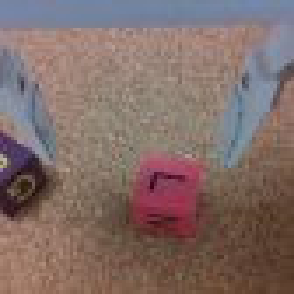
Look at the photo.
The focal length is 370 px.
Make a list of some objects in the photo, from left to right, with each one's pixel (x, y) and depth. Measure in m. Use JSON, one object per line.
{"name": "purple letter cube", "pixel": [22, 176], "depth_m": 0.227}
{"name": "red letter cube", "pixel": [166, 194], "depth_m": 0.205}

